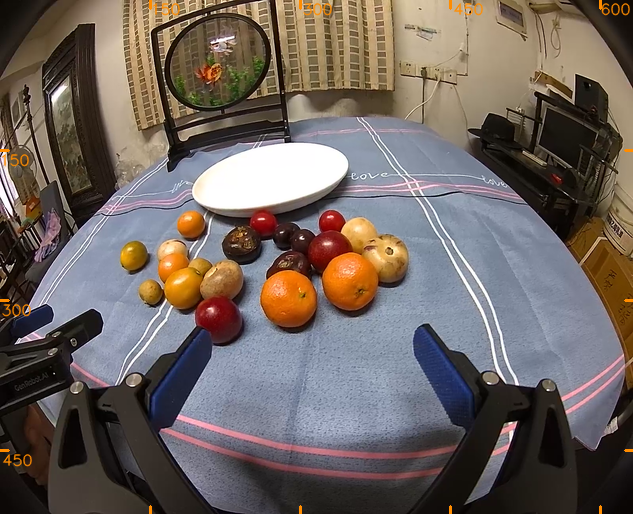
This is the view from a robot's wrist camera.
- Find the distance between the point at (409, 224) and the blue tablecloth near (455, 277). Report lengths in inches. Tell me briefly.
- Somewhere around 3.7 inches.
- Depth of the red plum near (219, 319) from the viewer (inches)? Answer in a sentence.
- The depth is 6.7 inches.
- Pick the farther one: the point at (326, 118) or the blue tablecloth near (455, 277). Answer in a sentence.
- The point at (326, 118) is further.
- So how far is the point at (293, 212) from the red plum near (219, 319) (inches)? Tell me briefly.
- Somewhere around 7.5 inches.
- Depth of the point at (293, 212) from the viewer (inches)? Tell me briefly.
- Estimated at 12.6 inches.
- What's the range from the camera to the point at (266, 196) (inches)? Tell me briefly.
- Roughly 14.0 inches from the viewpoint.
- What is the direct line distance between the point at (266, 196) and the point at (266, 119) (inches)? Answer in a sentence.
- My estimate is 40.0 inches.
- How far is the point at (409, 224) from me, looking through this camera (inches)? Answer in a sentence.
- It's 11.1 inches away.
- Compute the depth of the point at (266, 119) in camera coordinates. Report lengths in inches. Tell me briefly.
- Approximately 44.2 inches.
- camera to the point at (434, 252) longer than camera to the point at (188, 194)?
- nope
